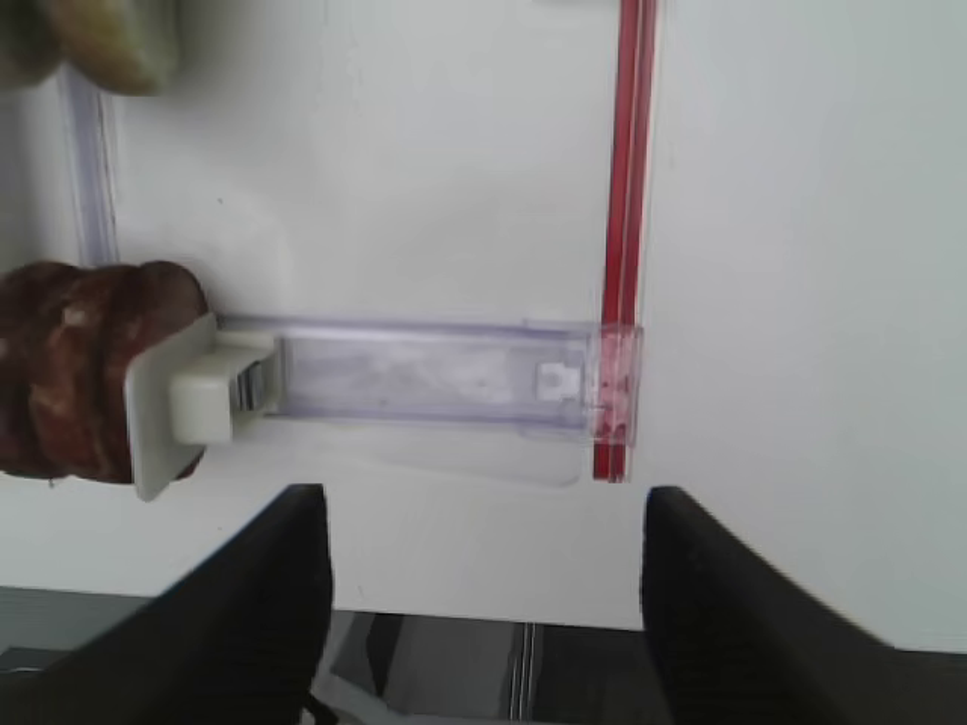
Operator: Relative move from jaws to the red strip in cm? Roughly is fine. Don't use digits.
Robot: right four centimetres / up eight centimetres / forward thirteen centimetres
